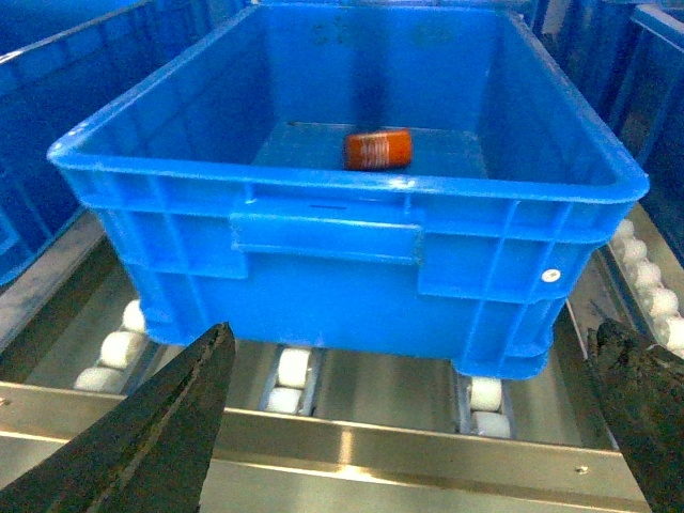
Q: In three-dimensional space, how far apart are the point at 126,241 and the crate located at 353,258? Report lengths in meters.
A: 0.145 meters.
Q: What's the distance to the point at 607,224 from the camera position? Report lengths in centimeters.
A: 22.0 centimeters.
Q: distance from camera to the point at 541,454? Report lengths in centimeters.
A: 27.4 centimeters.
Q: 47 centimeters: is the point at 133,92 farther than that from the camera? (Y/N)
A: N.
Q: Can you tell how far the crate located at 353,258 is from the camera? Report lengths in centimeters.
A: 23.3 centimeters.
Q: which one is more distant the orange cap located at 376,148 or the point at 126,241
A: The orange cap located at 376,148.
